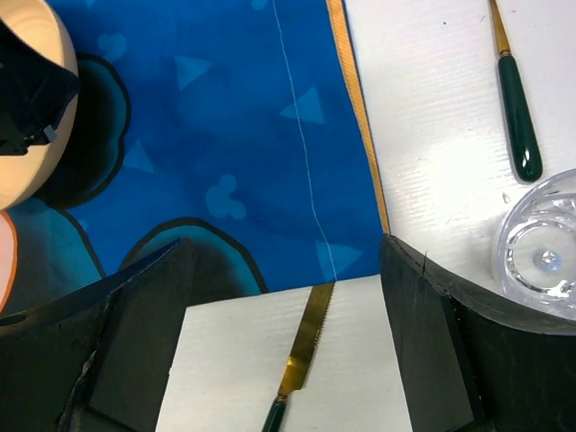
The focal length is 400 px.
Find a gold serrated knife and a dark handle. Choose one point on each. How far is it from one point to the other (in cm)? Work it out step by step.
Gold serrated knife: pixel (300, 357), depth ≈ 27.9 cm
Dark handle: pixel (524, 147), depth ≈ 24.6 cm
Offset in the image plane ≈ 20.2 cm
Depth offset = 27.9 − 24.6 = 3.3 cm
Straight-line distance = √(offset in the image plane² + depth offset²) = √(20.2² + 3.3²) = 20.5 cm
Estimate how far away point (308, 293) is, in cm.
28.3
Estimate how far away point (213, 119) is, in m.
0.319
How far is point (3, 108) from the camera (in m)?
0.212
